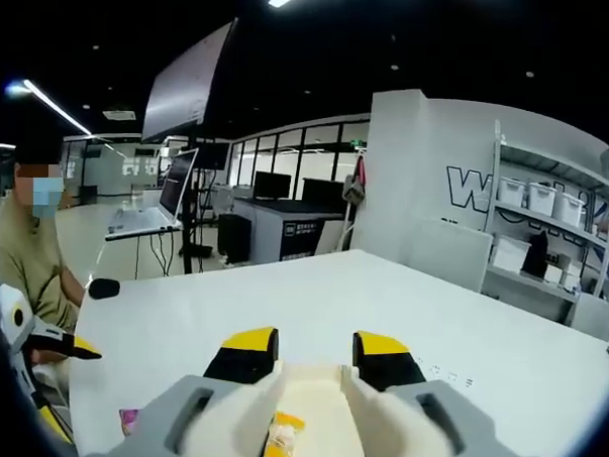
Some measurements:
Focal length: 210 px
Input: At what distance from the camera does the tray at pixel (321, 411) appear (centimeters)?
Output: About 21.4 cm from the camera.
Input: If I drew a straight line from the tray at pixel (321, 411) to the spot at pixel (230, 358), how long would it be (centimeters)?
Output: Estimated: 25.4 cm.
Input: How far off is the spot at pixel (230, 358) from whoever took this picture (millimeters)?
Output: Roughly 68 mm.
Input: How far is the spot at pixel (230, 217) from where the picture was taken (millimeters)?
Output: It's roughly 2587 mm from the lens.
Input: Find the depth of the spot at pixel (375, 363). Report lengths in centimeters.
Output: Close to 7.1 cm.
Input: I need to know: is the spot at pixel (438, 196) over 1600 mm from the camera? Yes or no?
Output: yes
